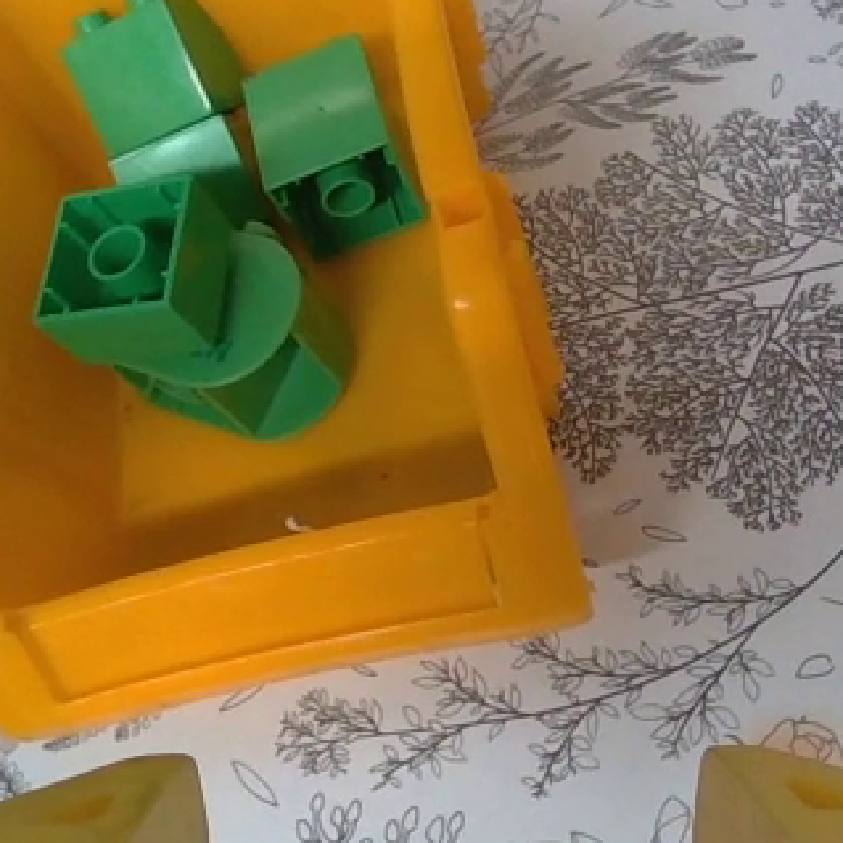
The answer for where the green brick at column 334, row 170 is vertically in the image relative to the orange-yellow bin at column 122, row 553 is up.
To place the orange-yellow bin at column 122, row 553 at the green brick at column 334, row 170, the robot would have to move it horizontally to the right in the image.
